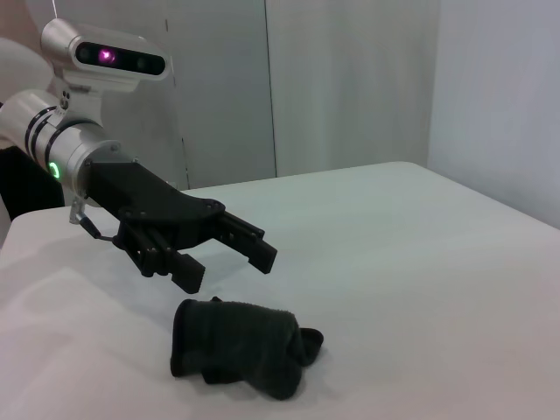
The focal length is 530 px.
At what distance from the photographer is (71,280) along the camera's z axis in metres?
0.512

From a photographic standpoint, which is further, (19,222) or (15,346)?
(19,222)

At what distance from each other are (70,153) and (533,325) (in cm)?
39.1

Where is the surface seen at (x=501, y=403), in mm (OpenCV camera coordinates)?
(138, 123, 342)

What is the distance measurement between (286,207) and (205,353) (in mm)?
316

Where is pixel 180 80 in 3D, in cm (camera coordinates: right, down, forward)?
(-35.5, -44.4, 179.6)

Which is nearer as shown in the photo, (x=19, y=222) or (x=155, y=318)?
(x=155, y=318)

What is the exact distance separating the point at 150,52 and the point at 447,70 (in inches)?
19.75

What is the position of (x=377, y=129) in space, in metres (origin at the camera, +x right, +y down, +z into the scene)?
(0.217, -0.194, 1.258)

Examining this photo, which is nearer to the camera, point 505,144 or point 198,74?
point 505,144

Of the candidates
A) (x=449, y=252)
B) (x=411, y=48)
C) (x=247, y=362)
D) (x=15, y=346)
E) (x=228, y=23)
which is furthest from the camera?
(x=228, y=23)

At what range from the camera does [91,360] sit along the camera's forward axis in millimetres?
395

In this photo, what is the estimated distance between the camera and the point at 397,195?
694 millimetres

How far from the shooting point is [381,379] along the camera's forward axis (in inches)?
14.38

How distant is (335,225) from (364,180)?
0.534 ft

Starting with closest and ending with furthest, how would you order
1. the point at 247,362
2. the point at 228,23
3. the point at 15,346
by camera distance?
the point at 247,362
the point at 15,346
the point at 228,23

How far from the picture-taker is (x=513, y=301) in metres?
0.454

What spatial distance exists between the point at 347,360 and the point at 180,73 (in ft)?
5.139

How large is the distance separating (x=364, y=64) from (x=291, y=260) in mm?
853

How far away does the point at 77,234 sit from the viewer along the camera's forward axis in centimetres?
61.3

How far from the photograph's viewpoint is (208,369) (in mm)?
369

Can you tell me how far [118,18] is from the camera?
1673 millimetres

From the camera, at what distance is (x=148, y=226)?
37.4 centimetres
